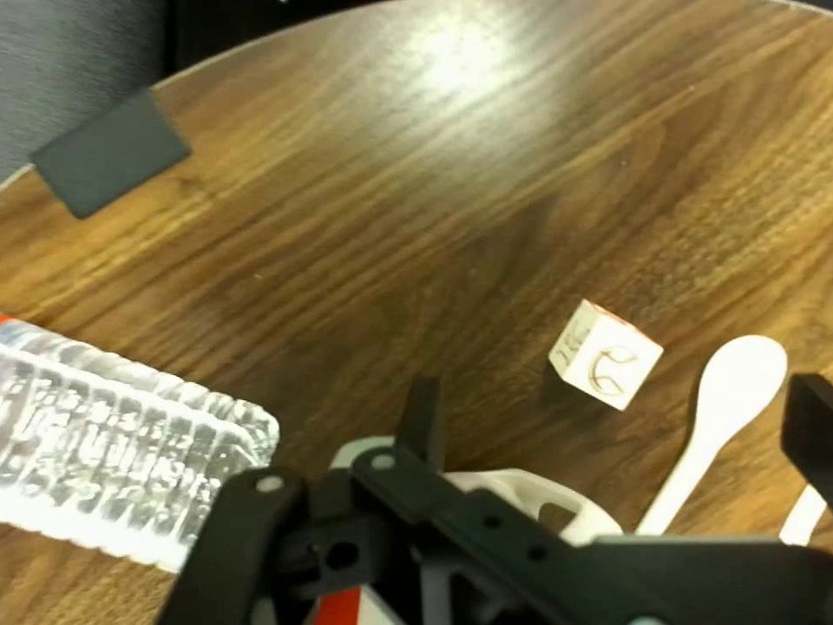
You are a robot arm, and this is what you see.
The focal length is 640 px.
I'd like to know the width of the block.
roughly 4.0 cm
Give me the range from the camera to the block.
roughly 25.3 cm
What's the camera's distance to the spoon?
roughly 29.6 cm
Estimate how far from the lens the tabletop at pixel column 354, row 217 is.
roughly 25.2 cm
